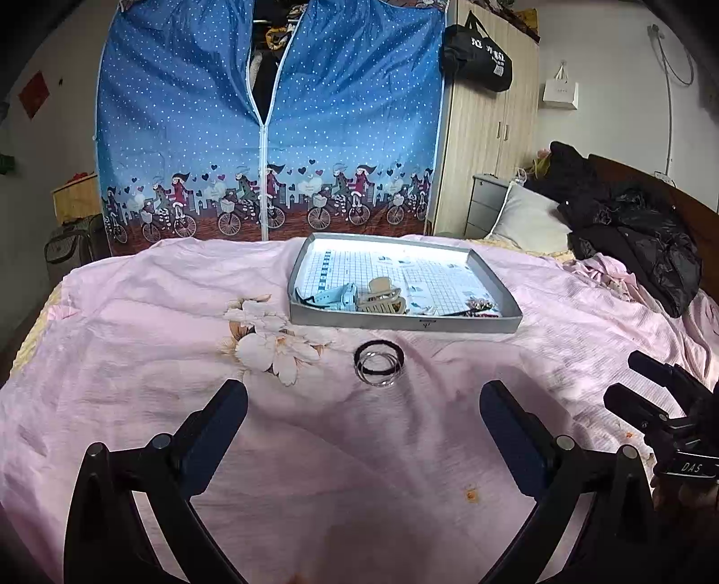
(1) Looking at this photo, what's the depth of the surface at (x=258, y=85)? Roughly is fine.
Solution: 75 cm.
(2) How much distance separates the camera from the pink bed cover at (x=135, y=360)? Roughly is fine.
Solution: 23 cm.
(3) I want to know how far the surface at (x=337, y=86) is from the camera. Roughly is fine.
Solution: 84 cm.
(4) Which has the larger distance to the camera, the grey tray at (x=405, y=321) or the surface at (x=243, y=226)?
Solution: The surface at (x=243, y=226).
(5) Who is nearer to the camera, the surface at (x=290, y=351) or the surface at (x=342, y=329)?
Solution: The surface at (x=290, y=351).
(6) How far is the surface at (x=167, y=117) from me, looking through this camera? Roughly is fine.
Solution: 66 cm.
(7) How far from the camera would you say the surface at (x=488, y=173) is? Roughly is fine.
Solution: 129 cm.
